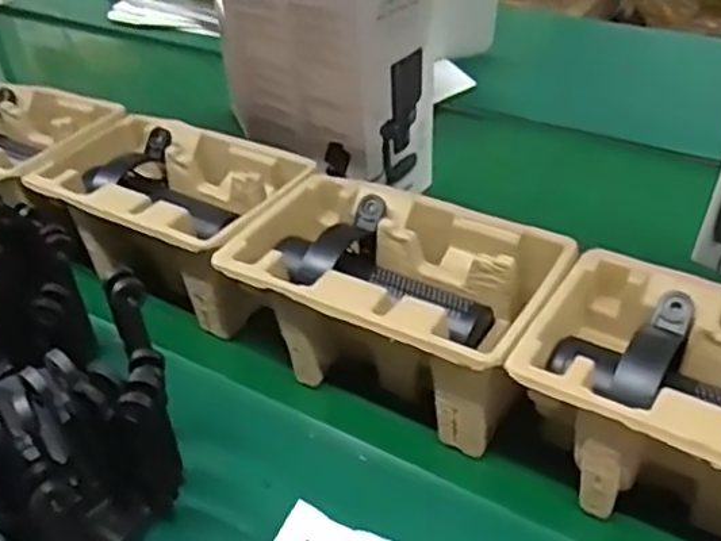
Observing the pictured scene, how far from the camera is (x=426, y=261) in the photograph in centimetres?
59.5

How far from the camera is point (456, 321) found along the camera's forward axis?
1.745ft

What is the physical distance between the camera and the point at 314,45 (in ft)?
2.18

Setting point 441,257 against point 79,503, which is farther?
point 441,257

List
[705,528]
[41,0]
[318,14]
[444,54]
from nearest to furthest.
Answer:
[705,528]
[318,14]
[444,54]
[41,0]

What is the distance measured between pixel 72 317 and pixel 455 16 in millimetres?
654

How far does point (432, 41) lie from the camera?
3.318 ft

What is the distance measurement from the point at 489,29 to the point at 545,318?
0.64m

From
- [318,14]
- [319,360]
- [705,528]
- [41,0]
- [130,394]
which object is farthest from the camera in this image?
[41,0]

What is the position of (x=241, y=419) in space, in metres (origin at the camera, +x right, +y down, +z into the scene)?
(-0.082, 0.103, 0.539)

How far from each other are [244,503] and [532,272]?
0.26m

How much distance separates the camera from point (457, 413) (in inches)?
20.70

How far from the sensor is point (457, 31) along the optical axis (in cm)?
101.2

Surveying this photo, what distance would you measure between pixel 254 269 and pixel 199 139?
22.1 cm

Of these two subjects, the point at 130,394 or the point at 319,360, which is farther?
the point at 319,360

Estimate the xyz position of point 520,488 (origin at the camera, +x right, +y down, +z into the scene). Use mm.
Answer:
(109, 149, 536)

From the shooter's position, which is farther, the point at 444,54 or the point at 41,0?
the point at 41,0

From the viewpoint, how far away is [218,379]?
1.770ft

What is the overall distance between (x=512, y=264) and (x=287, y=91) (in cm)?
29.1

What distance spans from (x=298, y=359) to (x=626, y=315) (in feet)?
0.78

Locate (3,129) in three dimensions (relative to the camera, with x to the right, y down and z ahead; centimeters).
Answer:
(-36.8, -14.6, 80.6)

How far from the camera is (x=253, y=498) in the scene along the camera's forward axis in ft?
1.74

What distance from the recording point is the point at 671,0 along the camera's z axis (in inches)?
79.08
